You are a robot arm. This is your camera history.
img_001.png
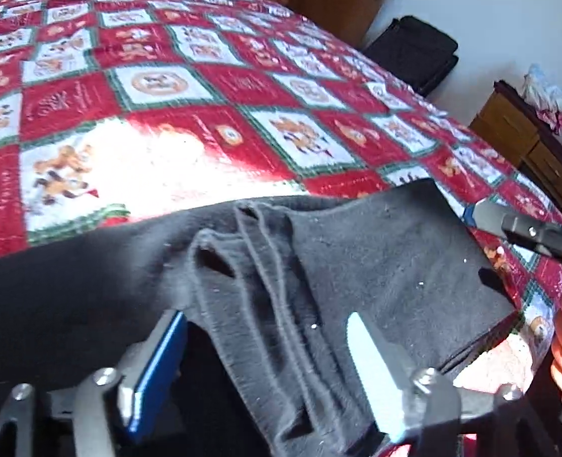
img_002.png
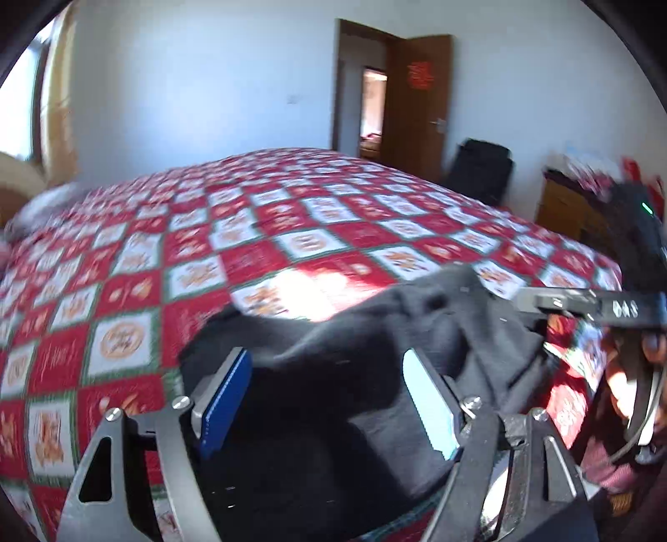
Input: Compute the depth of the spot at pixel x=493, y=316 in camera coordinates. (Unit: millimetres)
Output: Around 191 millimeters
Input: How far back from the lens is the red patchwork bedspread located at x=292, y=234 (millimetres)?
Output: Around 399 millimeters
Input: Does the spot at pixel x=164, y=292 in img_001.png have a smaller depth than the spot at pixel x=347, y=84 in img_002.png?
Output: Yep
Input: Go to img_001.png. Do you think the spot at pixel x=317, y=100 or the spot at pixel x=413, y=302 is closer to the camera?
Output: The spot at pixel x=413, y=302
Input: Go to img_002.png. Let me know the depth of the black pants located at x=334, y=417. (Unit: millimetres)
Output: Around 134 millimeters
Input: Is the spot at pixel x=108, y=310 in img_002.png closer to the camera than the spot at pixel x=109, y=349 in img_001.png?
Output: Nope
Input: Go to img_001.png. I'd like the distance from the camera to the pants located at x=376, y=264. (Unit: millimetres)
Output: Around 168 millimeters
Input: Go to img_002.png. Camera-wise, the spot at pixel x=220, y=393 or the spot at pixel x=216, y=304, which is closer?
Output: The spot at pixel x=220, y=393
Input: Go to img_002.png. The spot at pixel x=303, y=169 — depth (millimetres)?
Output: Around 883 millimeters
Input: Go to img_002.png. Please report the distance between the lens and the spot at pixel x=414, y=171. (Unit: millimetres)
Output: Around 2535 millimeters
